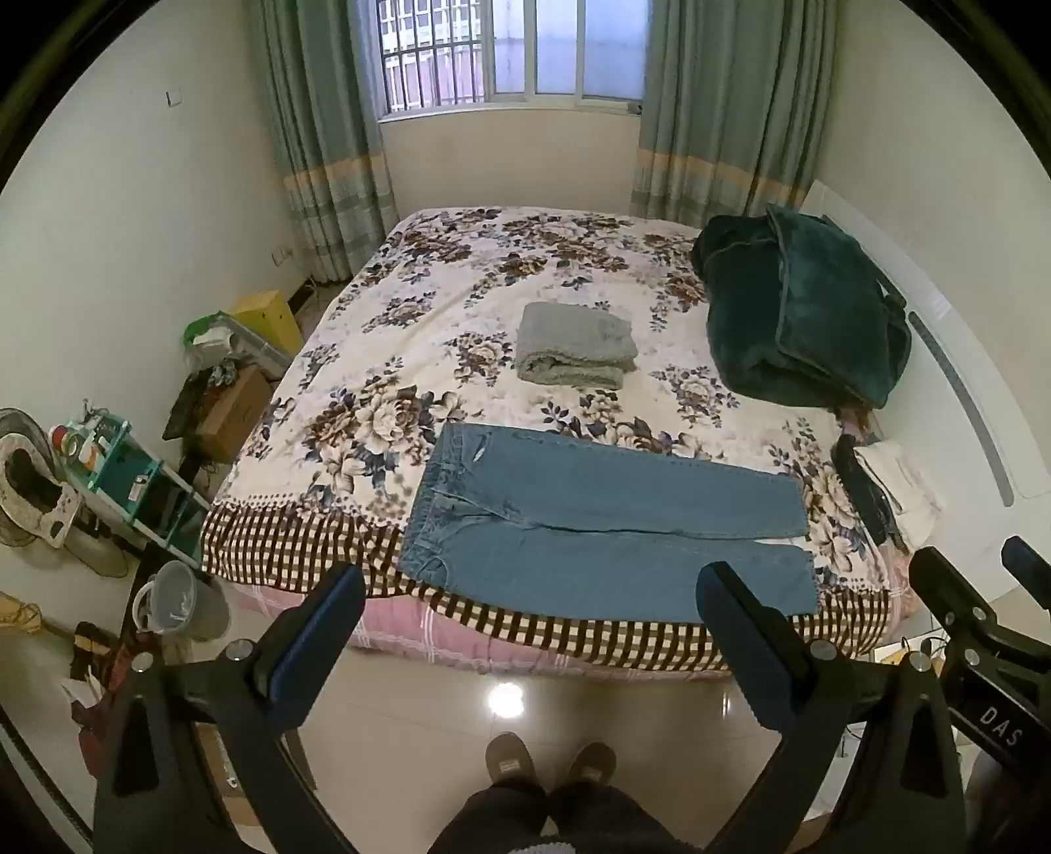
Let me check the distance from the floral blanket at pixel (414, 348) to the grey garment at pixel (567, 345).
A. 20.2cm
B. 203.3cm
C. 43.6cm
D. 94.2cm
C. 43.6cm

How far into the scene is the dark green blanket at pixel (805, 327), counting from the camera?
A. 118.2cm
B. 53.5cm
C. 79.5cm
C. 79.5cm

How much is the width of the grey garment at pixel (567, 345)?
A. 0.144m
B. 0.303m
B. 0.303m

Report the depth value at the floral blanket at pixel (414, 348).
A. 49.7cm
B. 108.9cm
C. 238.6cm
B. 108.9cm

